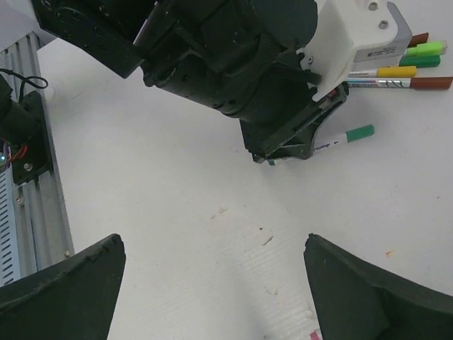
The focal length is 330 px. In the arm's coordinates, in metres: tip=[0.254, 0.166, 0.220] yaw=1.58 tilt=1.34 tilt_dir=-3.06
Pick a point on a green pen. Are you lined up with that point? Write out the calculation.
Green pen: at (437, 48)
Spot straight below the gripper: (279, 305)
Offset right in the image ≈ 0.209 m
Offset up in the image ≈ 0.275 m
Image right, in the arm's axes = (cos(yaw), sin(yaw)) = (cos(1.58), sin(1.58)) = (-0.009, 1.000)
Image up, in the arm's axes = (-sin(yaw), cos(yaw)) = (-1.000, -0.009)
Move = offset right × image right + offset up × image up = 0.209 × (-0.009, 1.000) + 0.275 × (-1.000, -0.009) = (-0.277, 0.207) m
Target = tip + move = (0.254, 0.166) + (-0.277, 0.207) = (-0.023, 0.373) m
Distance to move = √((-0.277)² + 0.207²) = 0.346 m
Lined up (within 0.02 m)? 0.346 ≥ 0.02, so no
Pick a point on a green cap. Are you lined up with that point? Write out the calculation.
Green cap: at (361, 133)
Spot straight below the gripper: (279, 305)
Offset right in the image ≈ 0.110 m
Offset up in the image ≈ 0.182 m
Image right, in the arm's axes = (cos(yaw), sin(yaw)) = (cos(1.58), sin(1.58)) = (-0.009, 1.000)
Image up, in the arm's axes = (-sin(yaw), cos(yaw)) = (-1.000, -0.009)
Move = offset right × image right + offset up × image up = 0.110 × (-0.009, 1.000) + 0.182 × (-1.000, -0.009) = (-0.183, 0.108) m
Target = tip + move = (0.254, 0.166) + (-0.183, 0.108) = (0.071, 0.274) m
Distance to move = √((-0.183)² + 0.108²) = 0.212 m
Lined up (within 0.02 m)? 0.212 ≥ 0.02, so no
